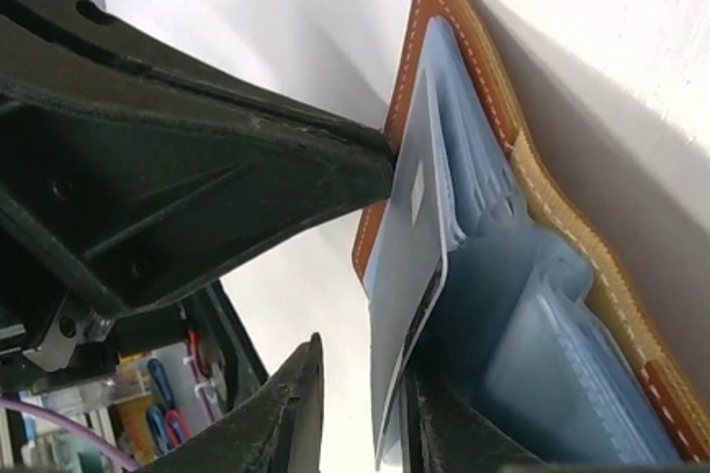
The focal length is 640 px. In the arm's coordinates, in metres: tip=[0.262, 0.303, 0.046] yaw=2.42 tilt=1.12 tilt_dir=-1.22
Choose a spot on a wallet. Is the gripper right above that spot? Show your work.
Wallet: at (486, 274)
Where the gripper would land: (471, 322)
Offset right in the image ~ 0.040 m
Offset up in the image ~ 0.036 m
Image right, in the arm's axes = (cos(yaw), sin(yaw)) = (cos(2.42), sin(2.42)) = (-0.751, 0.661)
Image up, in the arm's axes = (-sin(yaw), cos(yaw)) = (-0.661, -0.751)
Move = offset right * image right + offset up * image up = 0.040 * (-0.751, 0.661) + 0.036 * (-0.661, -0.751) = (-0.054, -0.001) m
Goal = tip + move = (0.262, 0.303) + (-0.054, -0.001) = (0.208, 0.302) m
Distance to move = sqrt((-0.054)**2 + (-0.001)**2) = 0.054 m
Lined up (within 0.02 m)? 0.054 >= 0.02, so no
